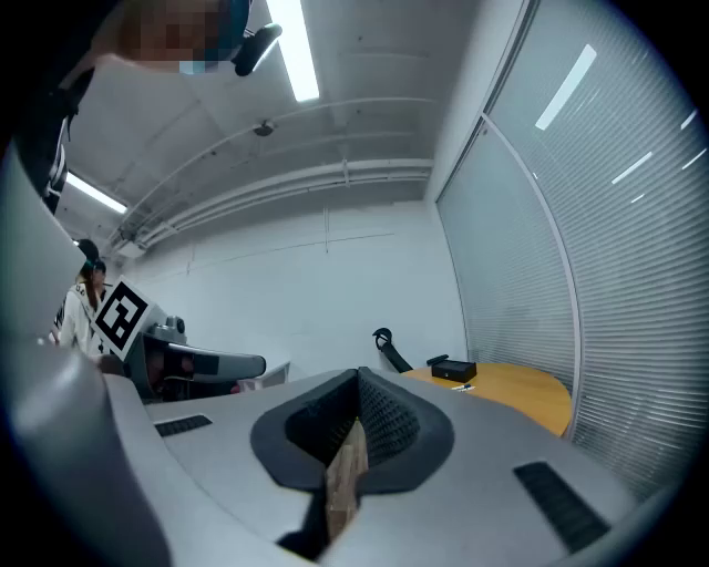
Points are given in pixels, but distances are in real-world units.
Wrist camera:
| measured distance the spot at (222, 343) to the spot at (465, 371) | 3.04 m |
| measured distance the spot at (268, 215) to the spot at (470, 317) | 3.17 m |
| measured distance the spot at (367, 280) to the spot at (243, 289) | 1.85 m |
